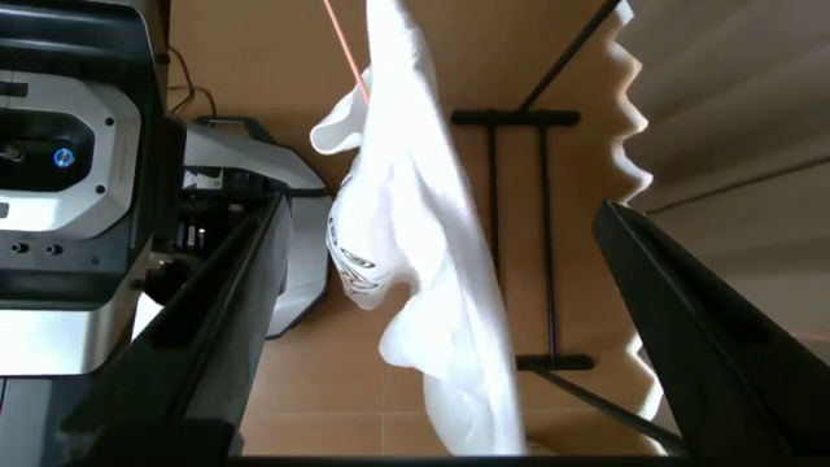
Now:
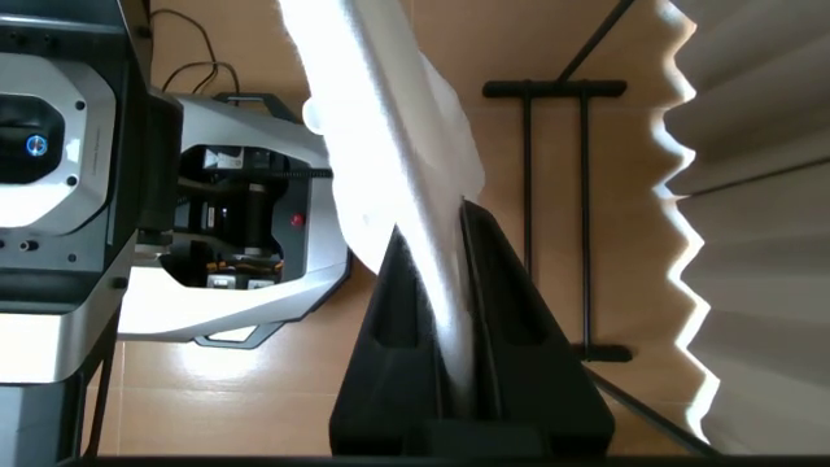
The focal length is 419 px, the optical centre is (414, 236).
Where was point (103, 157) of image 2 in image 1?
[128, 168]
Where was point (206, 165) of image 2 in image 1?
[185, 185]
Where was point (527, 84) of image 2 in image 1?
[491, 113]
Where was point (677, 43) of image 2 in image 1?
[627, 79]
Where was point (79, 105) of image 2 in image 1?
[109, 121]
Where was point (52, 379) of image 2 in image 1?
[79, 371]
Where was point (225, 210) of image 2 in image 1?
[202, 230]
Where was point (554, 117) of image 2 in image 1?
[515, 143]
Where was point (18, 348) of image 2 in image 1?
[46, 343]
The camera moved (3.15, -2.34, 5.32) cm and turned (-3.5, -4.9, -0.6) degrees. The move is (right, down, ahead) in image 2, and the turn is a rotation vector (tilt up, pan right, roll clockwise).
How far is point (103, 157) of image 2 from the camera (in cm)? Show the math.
Same point in image 1: (128, 168)
Lens distortion: small
Corrected for the turn = (128, 168) rotated by (3.5, 4.9, 0.6) degrees = (176, 143)
Parallax in x = 176 - 103 = 73 px
Pixels from centre = 176 - 414 = -238 px
Depth = (focal length * move right - pixels from centre * move ahead) / parallax = (419 * 3.15 - (-238) * 5.32) / 73 = (1319.85 - (-1266.16)) / 73 = 2586.01 / 73 = 35.4 cm
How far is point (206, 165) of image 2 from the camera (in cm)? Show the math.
Same point in image 1: (185, 185)
Lens distortion: small
Corrected for the turn = (185, 185) rotated by (3.5, 4.9, 0.6) degrees = (228, 159)
Parallax in x = 228 - 206 = 22 px
Pixels from centre = 228 - 414 = -186 px
Depth = (focal length * move right - pixels from centre * move ahead) / parallax = (419 * 3.15 - (-186) * 5.32) / 22 = (1319.85 - (-989.52)) / 22 = 2309.37 / 22 = 105.0 cm
